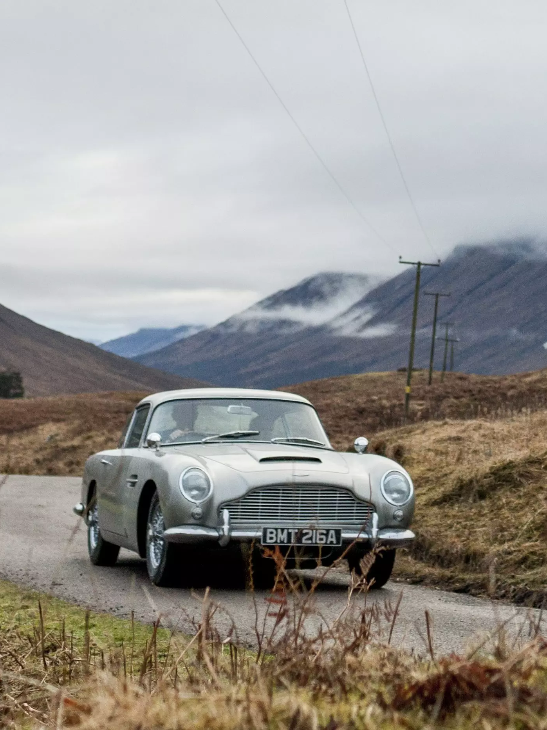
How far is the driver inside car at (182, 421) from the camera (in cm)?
1043.8
